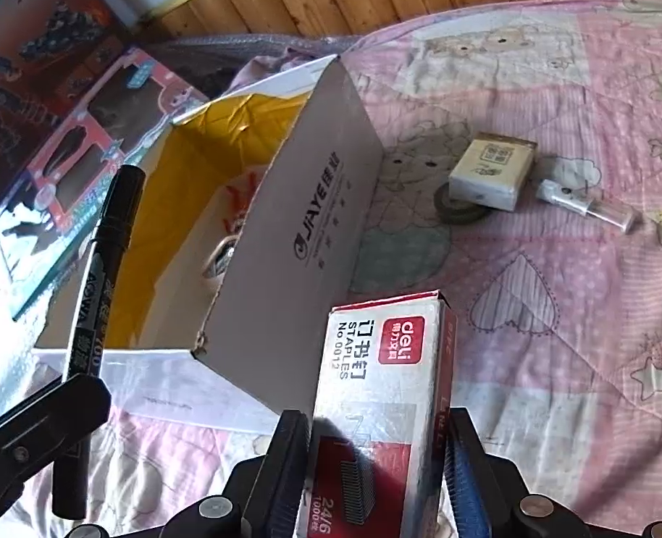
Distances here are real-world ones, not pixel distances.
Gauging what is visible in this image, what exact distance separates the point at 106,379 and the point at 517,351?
0.294 m

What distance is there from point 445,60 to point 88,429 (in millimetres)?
575

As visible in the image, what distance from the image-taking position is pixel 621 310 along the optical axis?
0.239 metres

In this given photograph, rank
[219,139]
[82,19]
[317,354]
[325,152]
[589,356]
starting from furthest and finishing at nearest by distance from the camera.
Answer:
[82,19] > [219,139] > [325,152] > [317,354] > [589,356]

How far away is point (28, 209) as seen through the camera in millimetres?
698

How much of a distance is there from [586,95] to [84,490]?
19.75 inches

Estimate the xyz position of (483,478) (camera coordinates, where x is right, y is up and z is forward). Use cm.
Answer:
(3.2, -4.4, 8.3)

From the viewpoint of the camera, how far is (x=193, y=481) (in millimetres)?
308

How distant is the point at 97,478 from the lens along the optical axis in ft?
1.160

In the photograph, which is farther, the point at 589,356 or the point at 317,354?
the point at 317,354

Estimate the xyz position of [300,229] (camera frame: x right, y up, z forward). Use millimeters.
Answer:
(-20, 27, 302)

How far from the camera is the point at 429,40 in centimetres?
60.0

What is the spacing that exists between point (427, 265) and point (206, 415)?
202mm

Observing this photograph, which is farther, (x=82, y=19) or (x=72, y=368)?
(x=82, y=19)

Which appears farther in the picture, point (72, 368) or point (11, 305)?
point (11, 305)

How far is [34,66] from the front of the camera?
2.243 feet

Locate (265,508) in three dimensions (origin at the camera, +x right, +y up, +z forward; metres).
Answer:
(-0.014, -0.046, 0.078)

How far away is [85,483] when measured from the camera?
0.125 m

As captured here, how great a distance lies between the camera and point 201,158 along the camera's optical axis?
525 mm

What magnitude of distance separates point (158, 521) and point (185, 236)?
1.021 feet

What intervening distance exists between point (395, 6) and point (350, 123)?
0.395 m

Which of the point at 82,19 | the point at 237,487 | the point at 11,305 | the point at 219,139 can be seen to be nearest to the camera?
the point at 237,487

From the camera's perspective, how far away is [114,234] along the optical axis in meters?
0.152
